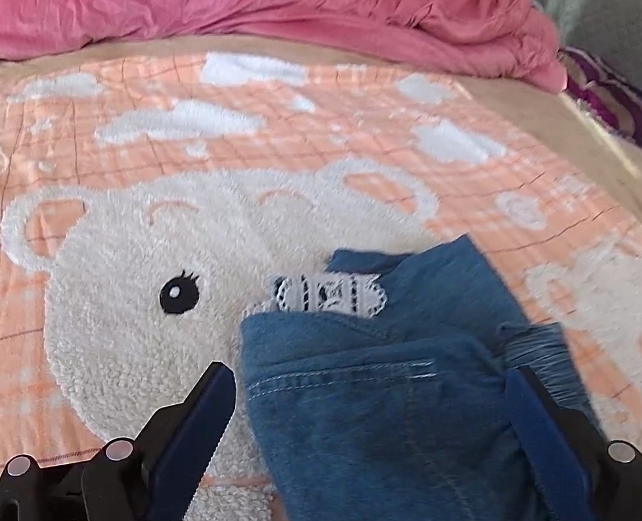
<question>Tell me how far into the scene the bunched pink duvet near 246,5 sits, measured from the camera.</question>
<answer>Its depth is about 639 millimetres.</answer>
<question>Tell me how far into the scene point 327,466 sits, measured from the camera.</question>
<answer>Its depth is about 138 millimetres.</answer>
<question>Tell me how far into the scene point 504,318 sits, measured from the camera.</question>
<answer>Its depth is about 229 millimetres.</answer>
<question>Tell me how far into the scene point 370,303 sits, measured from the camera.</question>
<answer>Its depth is about 213 millimetres.</answer>
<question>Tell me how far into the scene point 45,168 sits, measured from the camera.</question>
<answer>Its depth is about 287 millimetres.</answer>
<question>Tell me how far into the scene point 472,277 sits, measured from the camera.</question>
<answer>Its depth is about 246 millimetres.</answer>
